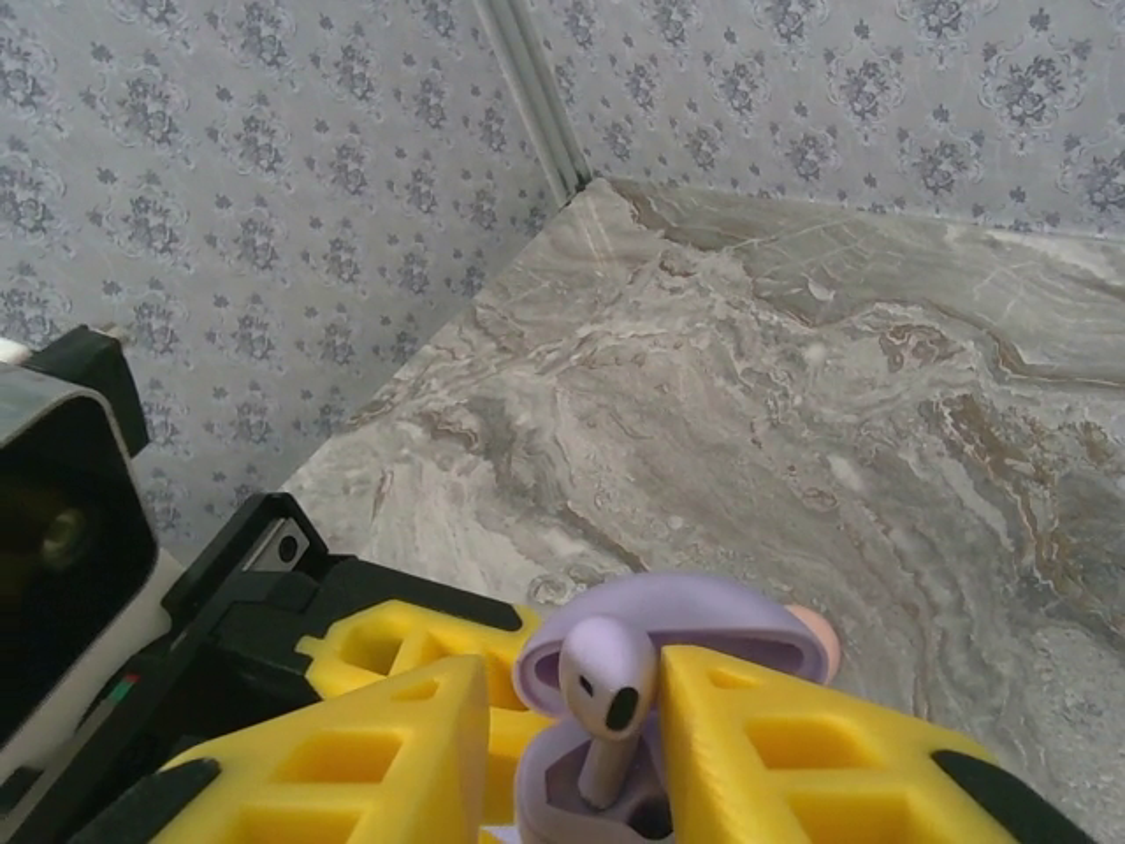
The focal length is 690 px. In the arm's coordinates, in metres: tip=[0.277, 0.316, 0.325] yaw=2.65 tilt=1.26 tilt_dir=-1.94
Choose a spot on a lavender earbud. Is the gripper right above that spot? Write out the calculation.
Lavender earbud: at (607, 683)
Spot straight below the gripper: (572, 682)
Gap right in the picture ≈ 0.007 m
Gap up in the picture ≈ -0.004 m
Picture right, in the arm's axes = (cos(yaw), sin(yaw)) = (cos(2.65), sin(2.65)) = (-0.882, 0.472)
Picture up, in the arm's axes = (-sin(yaw), cos(yaw)) = (-0.472, -0.882)
Move = gap right × picture right + gap up × picture up = 0.007 × (-0.882, 0.472) + (-0.004) × (-0.472, -0.882) = (-0.004, 0.007) m
New position = tip + move = (0.277, 0.316) + (-0.004, 0.007) = (0.273, 0.323) m
Distance to move = √((-0.004)² + 0.007²) = 0.008 m
Lined up (within 0.02 m)? 0.008 < 0.02, so yes
